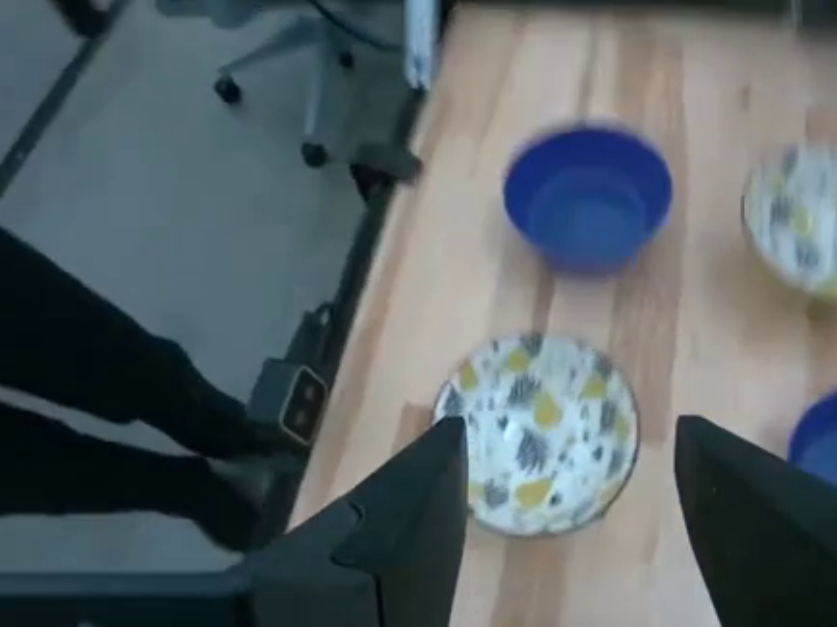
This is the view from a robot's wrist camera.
[request] Test: the blue bowl seen at (589, 180) width greater than 20 centimetres?
[reply] nope
